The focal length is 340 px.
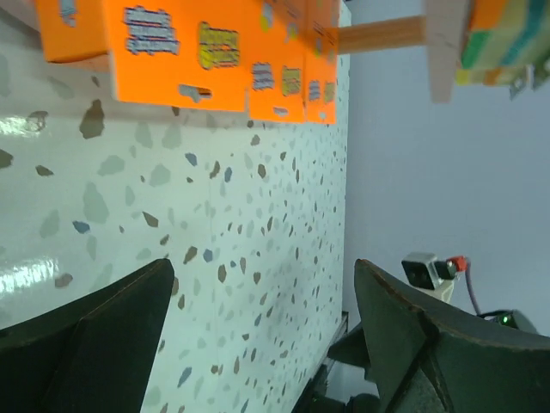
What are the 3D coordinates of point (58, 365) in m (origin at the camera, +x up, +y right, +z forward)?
(-0.033, -0.047, 0.070)

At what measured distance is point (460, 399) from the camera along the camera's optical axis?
64mm

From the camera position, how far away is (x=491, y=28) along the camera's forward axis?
167 millimetres

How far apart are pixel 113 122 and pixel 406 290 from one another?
197 millimetres

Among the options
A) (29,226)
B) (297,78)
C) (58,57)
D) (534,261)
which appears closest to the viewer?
(58,57)

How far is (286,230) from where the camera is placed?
47.5 centimetres

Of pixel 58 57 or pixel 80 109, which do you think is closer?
pixel 58 57

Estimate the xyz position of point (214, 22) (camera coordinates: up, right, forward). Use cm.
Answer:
(10.2, -3.6, 18.2)

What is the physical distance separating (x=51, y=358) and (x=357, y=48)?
0.40m

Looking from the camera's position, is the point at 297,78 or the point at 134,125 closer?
the point at 134,125

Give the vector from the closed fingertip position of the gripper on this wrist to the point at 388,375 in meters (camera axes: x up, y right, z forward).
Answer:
(-0.027, 0.042, -0.045)

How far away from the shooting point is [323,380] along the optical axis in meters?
0.68

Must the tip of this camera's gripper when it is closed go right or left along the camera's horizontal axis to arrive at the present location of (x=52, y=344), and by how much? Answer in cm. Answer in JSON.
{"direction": "left", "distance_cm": 3.9}

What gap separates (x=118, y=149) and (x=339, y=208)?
0.57 meters

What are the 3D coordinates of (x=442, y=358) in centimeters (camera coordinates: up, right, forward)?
(-3.2, 3.4, 7.0)

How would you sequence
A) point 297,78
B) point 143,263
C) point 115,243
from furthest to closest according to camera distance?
point 297,78
point 143,263
point 115,243

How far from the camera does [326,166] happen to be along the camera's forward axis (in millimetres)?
619

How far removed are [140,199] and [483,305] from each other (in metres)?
0.76

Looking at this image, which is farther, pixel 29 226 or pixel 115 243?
pixel 115 243

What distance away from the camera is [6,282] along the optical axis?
6.45 inches

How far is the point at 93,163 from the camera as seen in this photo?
201 mm

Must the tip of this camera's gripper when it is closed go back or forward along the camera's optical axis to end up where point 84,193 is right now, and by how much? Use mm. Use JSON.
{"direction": "forward", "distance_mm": 49}

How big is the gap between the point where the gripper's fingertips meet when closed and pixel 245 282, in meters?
0.24

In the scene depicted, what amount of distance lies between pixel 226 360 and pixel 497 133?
25.82 inches

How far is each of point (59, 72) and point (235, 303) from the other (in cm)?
26.5

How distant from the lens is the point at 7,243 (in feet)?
0.53

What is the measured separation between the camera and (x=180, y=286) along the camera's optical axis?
0.28 metres
